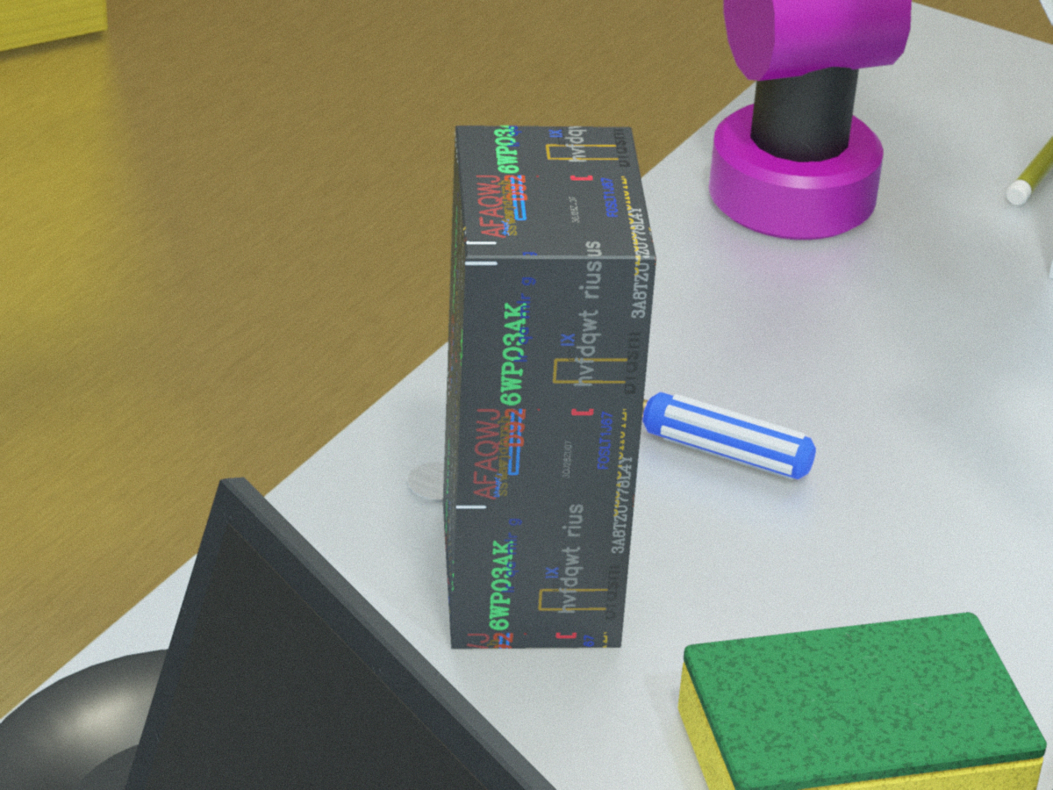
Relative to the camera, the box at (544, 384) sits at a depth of 34.0 inches.
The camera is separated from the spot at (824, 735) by 33.9 inches.
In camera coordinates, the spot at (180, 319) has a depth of 100.2 inches.
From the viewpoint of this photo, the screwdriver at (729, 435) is 40.4 inches away.
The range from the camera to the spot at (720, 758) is 33.9 inches.
